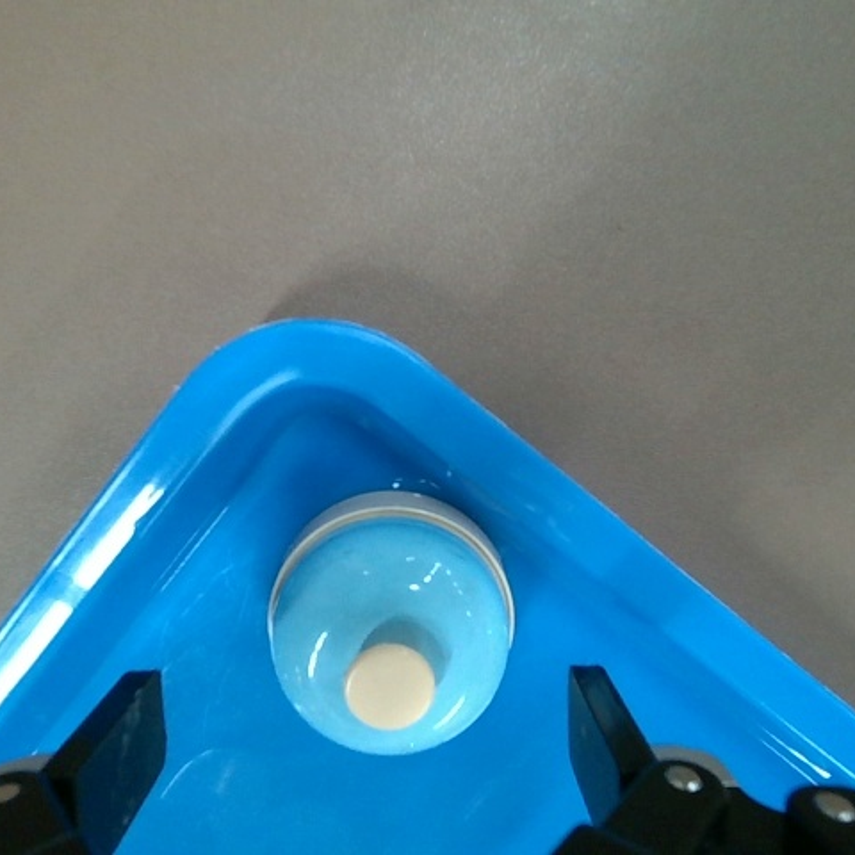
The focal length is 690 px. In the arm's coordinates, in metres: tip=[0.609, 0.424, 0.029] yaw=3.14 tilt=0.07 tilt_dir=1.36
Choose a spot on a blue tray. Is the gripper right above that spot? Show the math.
Blue tray: at (123, 535)
Going straight down, the gripper lands at: (364, 681)
Gap right in the picture: about -0.052 m
Gap up in the picture: about 0.039 m
Picture right, in the arm's axes = (cos(yaw), sin(yaw)) = (cos(3.14), sin(3.14)) = (-1.000, 0.002)
Picture up, in the arm's axes = (-sin(yaw), cos(yaw)) = (-0.002, -1.000)
Move = gap right * picture right + gap up * picture up = -0.052 * (-1.000, 0.002) + 0.039 * (-0.002, -1.000) = (0.052, -0.039) m
New position = tip + move = (0.609, 0.424) + (0.052, -0.039) = (0.661, 0.385) m
Length of the move = sqrt(0.052^2 + (-0.039)^2) = 0.065 m
Lined up (within 0.02 m)? 0.065 >= 0.02, so no
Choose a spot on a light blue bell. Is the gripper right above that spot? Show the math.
Light blue bell: at (392, 624)
Going straight down, the gripper lands at: (364, 681)
Gap right in the picture: about 0.007 m
Gap up in the picture: about 0.017 m
Picture right, in the arm's axes = (cos(yaw), sin(yaw)) = (cos(3.14), sin(3.14)) = (-1.000, 0.002)
Picture up, in the arm's axes = (-sin(yaw), cos(yaw)) = (-0.002, -1.000)
Move = gap right * picture right + gap up * picture up = 0.007 * (-1.000, 0.002) + 0.017 * (-0.002, -1.000) = (-0.007, -0.017) m
New position = tip + move = (0.609, 0.424) + (-0.007, -0.017) = (0.602, 0.407) m
Length of the move = sqrt((-0.007)^2 + (-0.017)^2) = 0.018 m
Lined up (within 0.02 m)? 0.018 < 0.02, so yes
